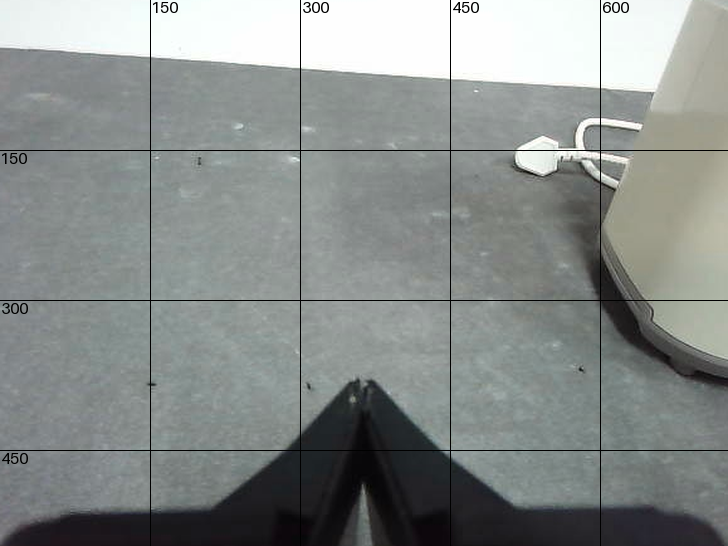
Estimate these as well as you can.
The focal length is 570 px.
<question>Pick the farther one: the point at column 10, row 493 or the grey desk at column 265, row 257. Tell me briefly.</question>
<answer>Looks like the grey desk at column 265, row 257.</answer>
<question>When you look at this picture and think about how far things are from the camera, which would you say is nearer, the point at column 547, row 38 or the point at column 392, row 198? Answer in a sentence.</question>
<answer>The point at column 392, row 198 is in front.</answer>
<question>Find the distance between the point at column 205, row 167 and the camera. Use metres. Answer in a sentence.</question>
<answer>The point at column 205, row 167 sits about 0.449 m away.</answer>
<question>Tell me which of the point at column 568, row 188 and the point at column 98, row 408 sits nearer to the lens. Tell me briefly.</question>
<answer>Going with the point at column 98, row 408.</answer>
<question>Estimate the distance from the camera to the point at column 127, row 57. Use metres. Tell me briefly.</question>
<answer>0.652 m from the camera.</answer>
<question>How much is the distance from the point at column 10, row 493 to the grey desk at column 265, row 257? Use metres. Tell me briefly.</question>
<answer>Roughly 0.186 m in a straight line.</answer>
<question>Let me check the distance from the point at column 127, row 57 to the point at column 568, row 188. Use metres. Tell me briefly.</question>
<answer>About 0.500 m.</answer>
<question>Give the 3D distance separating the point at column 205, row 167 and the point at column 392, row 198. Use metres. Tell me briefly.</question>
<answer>About 0.149 m.</answer>
